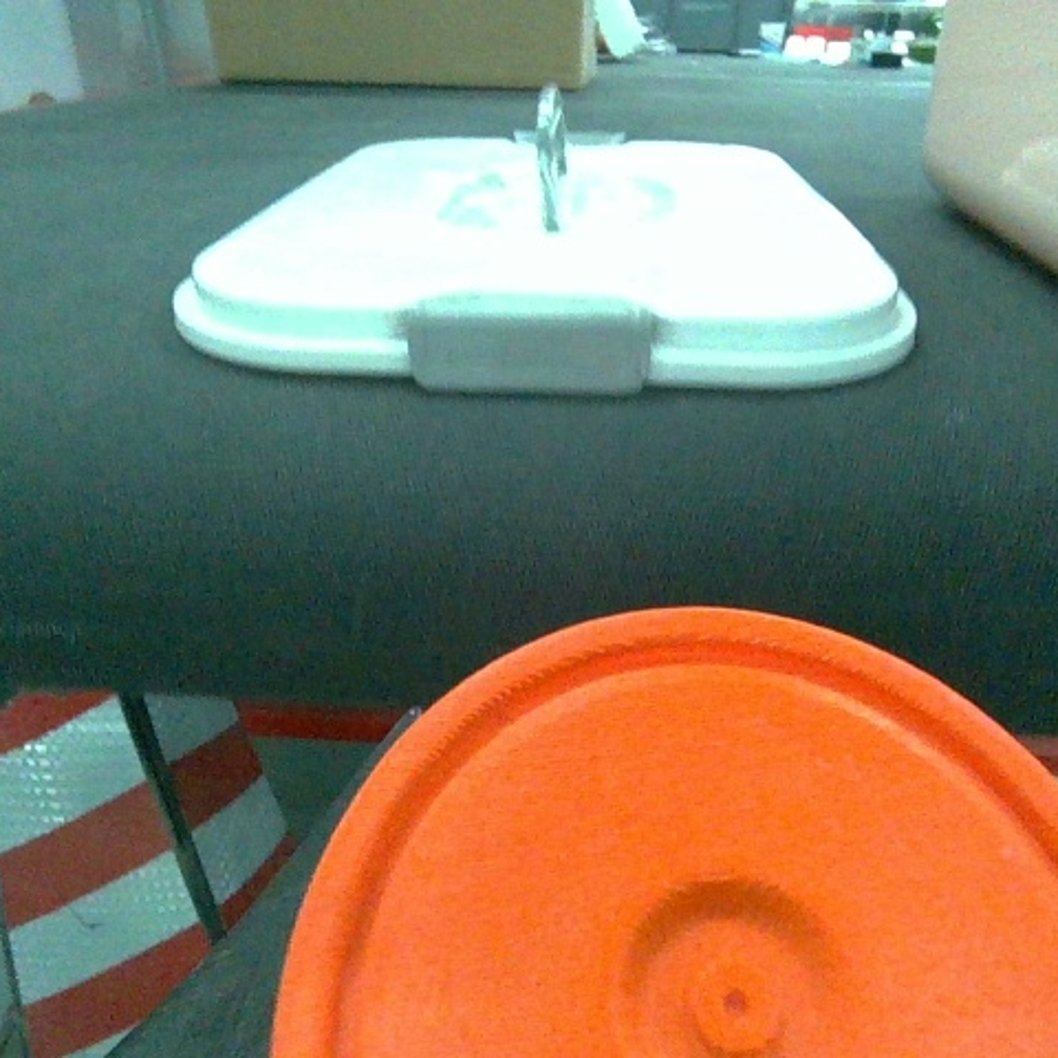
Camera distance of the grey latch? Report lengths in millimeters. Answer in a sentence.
The estimated depth of the grey latch from the camera is 244 mm.
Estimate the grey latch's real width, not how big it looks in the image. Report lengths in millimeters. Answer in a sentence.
A grasp on the grey latch requires a jaw opening of about 26 mm.
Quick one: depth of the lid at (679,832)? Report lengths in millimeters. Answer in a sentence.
Along the camera's viewing axis, the lid at (679,832) is 63 mm out.
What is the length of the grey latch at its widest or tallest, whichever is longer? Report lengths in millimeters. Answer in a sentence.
Tip to tip, the grey latch measures about 66 mm.
